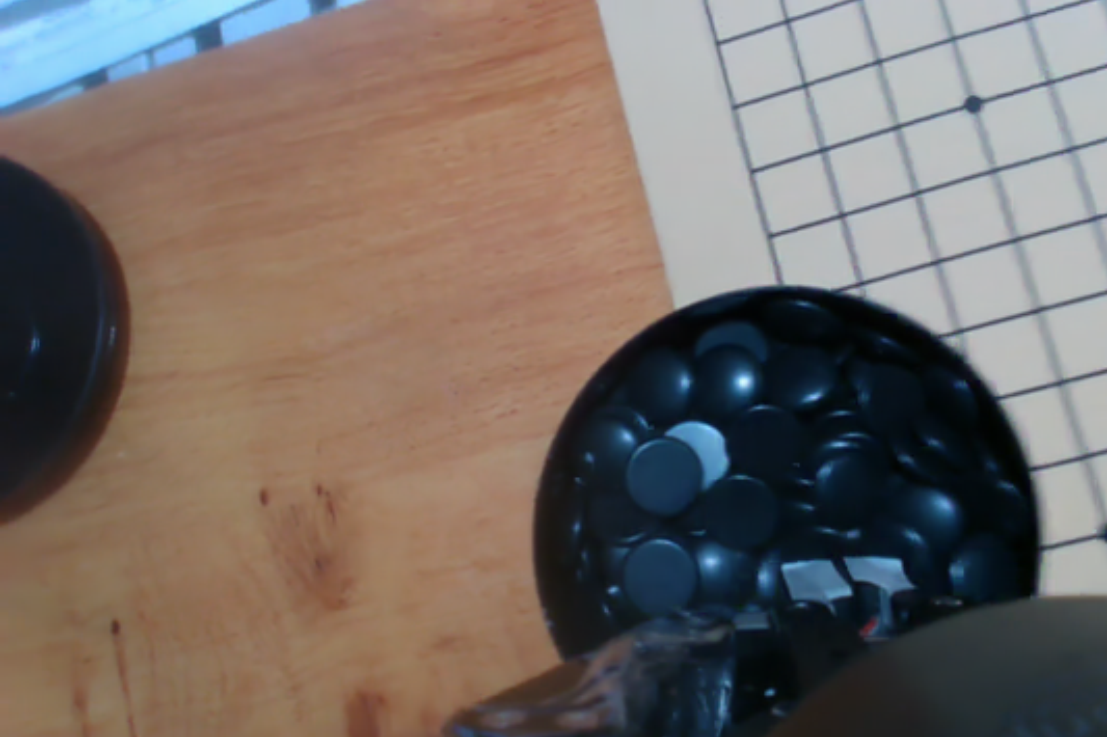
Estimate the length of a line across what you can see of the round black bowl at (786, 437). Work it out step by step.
Real size ≈ 12.2 cm
Opposite edges: (540, 488), (1009, 428)
Apparent size = sqrt((1009 - 540)^2 + (488 - 428)^2) = 473 px
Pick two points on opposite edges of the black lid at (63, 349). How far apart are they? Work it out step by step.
Real size ≈ 9.4 cm
Opposite edges: (63, 198), (63, 476)
Apparent size = 476 - 198 = 278 px
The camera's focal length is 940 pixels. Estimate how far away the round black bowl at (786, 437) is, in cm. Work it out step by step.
Distance from the camera = focal length * real size / apparent size = 940 * 12.2 / 473 = 24.2 cm
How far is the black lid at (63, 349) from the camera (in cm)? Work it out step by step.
Distance from the camera = focal length * real size / apparent size = 940 * 9.4 / 278 = 31.8 cm
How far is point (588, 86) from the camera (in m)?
0.314
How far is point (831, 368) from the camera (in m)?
0.254
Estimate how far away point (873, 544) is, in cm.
24.5
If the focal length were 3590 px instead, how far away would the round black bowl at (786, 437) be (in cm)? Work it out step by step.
Distance from the camera = focal length * real size / apparent size = 3590 * 12.2 / 473 = 92.6 cm
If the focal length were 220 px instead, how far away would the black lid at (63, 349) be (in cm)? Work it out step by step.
Distance from the camera = focal length * real size / apparent size = 220 * 9.4 / 278 = 7.4 cm
